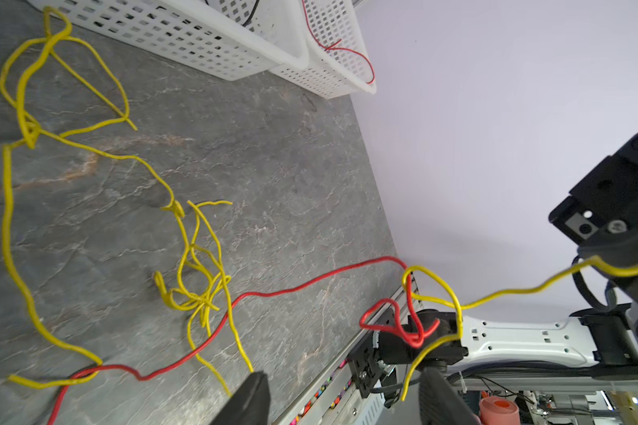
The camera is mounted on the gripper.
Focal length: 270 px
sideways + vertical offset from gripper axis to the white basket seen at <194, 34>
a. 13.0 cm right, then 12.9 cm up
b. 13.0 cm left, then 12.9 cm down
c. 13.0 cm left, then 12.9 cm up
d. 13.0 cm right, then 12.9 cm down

c.

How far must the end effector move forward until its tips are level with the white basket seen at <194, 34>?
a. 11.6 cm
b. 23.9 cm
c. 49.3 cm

b.

